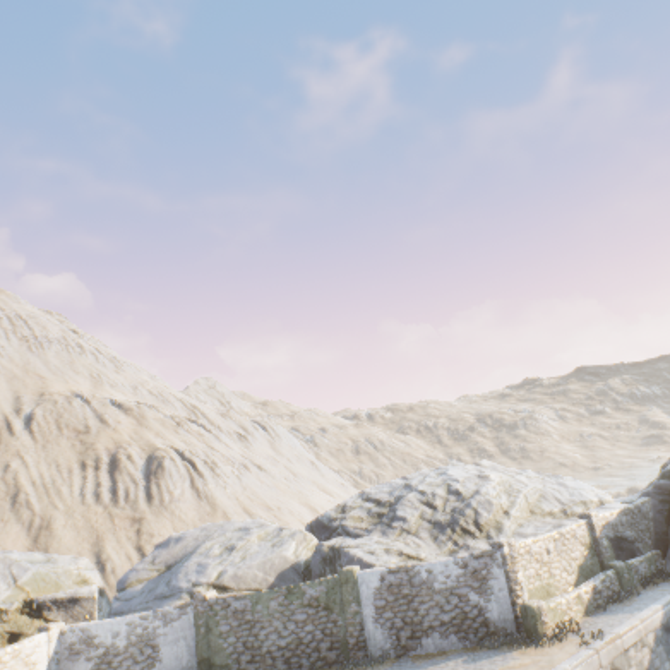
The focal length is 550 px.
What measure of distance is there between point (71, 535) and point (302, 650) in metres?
31.0

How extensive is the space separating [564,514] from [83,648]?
76.4 feet

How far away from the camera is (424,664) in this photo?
1861cm

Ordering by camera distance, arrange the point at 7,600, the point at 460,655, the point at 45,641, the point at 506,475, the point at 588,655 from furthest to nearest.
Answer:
the point at 506,475
the point at 7,600
the point at 45,641
the point at 460,655
the point at 588,655

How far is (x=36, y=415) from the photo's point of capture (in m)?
61.5

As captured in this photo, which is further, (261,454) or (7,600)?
(261,454)

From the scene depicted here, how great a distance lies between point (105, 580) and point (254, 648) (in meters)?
24.0

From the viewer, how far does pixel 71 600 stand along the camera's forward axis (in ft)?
83.5

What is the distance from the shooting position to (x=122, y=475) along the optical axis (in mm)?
53343

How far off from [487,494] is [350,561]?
370 inches

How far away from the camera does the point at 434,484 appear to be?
32.7m

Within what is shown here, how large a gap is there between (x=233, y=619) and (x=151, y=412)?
49.6m

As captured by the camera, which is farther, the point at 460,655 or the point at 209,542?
the point at 209,542

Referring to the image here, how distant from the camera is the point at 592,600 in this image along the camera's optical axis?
66.1 ft

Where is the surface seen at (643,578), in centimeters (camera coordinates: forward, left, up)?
(2239, -1341, -1055)

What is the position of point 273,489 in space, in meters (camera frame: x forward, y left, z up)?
(63.43, 6.30, -17.25)

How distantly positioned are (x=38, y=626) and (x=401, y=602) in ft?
50.0

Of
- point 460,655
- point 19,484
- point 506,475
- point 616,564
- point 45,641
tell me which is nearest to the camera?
point 460,655

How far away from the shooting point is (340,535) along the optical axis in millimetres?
29364

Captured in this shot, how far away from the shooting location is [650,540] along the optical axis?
2520 cm

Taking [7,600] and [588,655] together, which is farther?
[7,600]

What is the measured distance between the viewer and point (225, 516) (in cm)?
5121

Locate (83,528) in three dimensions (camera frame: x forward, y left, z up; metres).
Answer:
(46.84, 19.26, -15.22)
